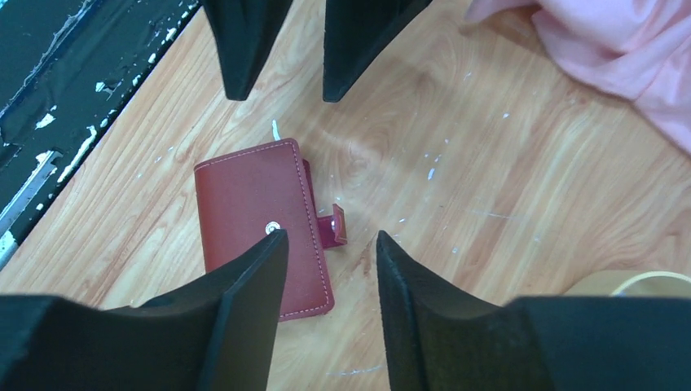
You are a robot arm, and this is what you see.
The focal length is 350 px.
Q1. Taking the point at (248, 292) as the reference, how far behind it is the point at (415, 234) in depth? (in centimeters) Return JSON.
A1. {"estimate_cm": 14.5}

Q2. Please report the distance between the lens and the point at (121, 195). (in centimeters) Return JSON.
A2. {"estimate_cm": 24.0}

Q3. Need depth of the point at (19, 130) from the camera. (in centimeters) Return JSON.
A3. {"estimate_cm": 24.6}

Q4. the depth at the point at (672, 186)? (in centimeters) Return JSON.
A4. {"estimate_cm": 24.3}

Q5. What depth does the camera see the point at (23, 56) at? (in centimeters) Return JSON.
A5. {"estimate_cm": 25.2}

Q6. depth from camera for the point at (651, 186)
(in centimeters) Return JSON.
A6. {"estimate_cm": 24.3}

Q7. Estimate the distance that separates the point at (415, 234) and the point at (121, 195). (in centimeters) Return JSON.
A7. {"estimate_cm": 20.3}

